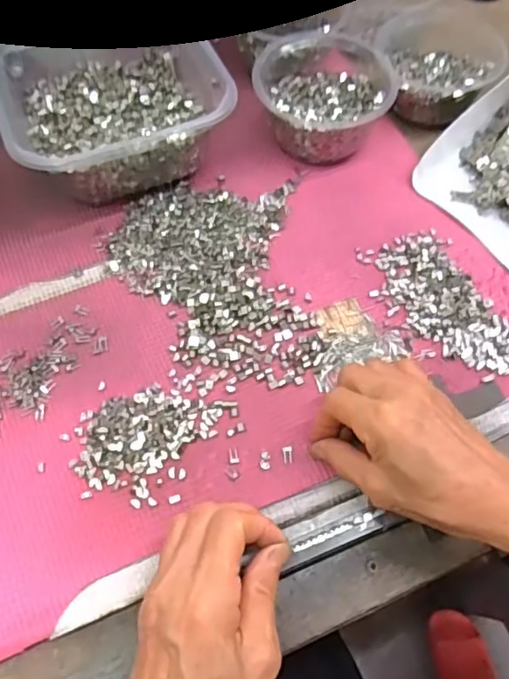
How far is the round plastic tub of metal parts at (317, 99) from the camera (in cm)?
49.8
